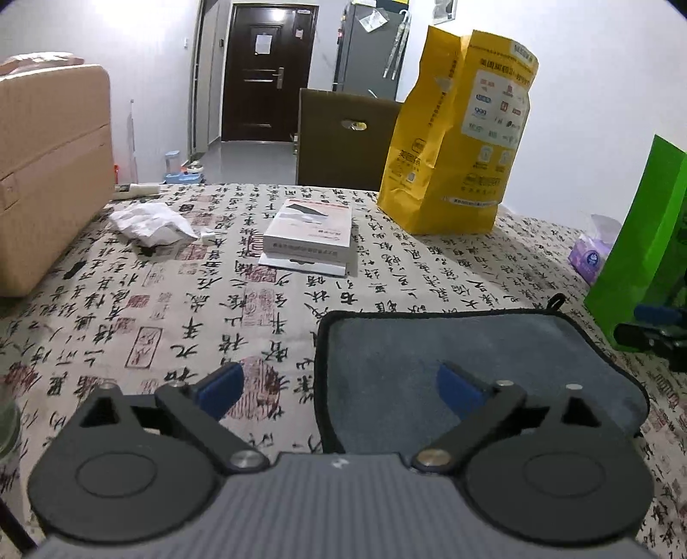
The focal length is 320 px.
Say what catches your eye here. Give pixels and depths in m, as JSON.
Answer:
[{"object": "printed tablecloth", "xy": [128, 310], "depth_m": 0.243}, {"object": "white box", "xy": [309, 232], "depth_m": 0.358}, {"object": "towel", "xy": [472, 348], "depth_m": 0.252}]

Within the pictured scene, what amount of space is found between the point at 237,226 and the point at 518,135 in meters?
0.411

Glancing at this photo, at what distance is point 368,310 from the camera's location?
29.6 cm

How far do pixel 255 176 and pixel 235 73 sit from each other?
2056mm

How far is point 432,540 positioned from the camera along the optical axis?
37mm

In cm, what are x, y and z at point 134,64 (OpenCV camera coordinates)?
(-159.9, -171.4, 162.9)

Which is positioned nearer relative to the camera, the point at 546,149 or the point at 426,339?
the point at 426,339

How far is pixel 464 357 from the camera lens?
0.242 metres

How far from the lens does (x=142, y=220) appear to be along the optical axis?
0.342 meters

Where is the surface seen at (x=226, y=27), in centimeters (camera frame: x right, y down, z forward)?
(-154.1, -347.3, 304.2)

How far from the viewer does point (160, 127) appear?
207.8cm

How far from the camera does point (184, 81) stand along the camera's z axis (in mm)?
2302

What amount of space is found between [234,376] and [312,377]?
0.345 feet

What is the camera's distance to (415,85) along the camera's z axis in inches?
14.78

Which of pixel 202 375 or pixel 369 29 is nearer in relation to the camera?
pixel 202 375

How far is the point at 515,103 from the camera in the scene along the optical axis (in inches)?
12.71

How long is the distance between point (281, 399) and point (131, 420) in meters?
0.147

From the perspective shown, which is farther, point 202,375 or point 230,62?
point 230,62
